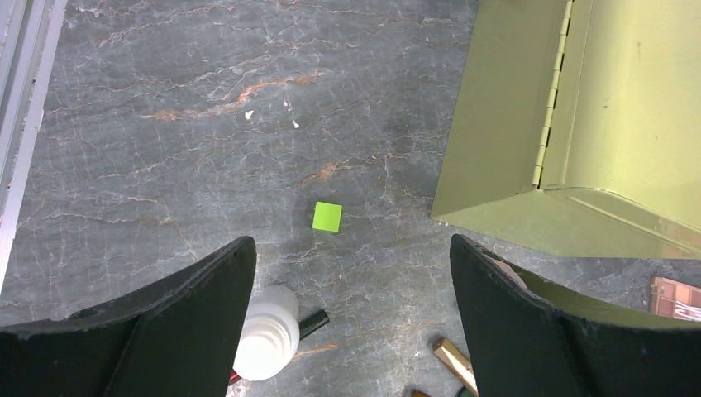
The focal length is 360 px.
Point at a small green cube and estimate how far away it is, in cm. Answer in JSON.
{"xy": [327, 217], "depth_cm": 32.9}
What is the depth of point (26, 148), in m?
0.32
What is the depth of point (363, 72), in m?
0.38
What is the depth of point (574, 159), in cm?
18.6
